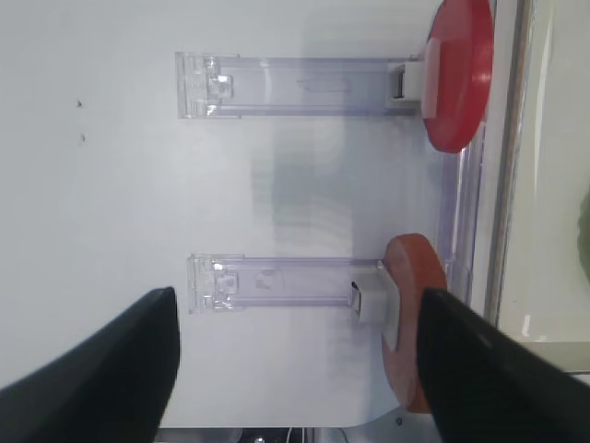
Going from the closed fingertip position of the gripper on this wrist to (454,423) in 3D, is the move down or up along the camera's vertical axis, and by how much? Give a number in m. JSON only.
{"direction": "down", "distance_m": 0.019}

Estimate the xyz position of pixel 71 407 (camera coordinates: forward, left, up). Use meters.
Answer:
(0.068, 0.033, -0.031)

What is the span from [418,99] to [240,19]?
4.61 inches

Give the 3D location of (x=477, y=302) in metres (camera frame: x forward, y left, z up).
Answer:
(0.307, -0.122, -0.068)

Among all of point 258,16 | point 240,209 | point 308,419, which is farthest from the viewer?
point 308,419

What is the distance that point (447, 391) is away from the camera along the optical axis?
100 millimetres

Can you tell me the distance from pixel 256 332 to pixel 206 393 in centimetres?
5.8

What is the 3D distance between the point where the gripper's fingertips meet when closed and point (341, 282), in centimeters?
18.9

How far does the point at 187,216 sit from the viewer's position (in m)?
0.294

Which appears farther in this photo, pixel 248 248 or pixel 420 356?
pixel 248 248

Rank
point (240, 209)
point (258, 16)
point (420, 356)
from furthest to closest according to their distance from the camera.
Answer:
point (240, 209)
point (258, 16)
point (420, 356)

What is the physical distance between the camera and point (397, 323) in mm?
242

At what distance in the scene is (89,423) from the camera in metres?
0.072

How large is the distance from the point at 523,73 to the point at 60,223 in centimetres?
30.6

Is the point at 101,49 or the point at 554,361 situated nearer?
the point at 101,49

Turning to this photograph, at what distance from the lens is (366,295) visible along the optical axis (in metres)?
0.263

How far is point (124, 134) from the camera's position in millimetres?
283

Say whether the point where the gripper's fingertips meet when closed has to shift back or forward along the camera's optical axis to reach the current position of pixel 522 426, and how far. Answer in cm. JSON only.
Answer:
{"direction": "back", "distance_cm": 5.2}

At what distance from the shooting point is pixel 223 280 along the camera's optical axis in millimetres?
303

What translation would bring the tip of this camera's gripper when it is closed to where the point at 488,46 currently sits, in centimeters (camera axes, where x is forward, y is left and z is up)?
(8.1, -8.4, 9.6)

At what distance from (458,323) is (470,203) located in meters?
0.215

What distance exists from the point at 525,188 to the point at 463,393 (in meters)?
0.238

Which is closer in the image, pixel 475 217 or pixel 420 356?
pixel 420 356

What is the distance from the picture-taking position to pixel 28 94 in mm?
277

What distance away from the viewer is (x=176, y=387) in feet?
1.041

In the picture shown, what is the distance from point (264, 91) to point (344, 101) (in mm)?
50

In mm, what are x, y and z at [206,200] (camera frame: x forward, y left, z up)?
(292, 58, 0)
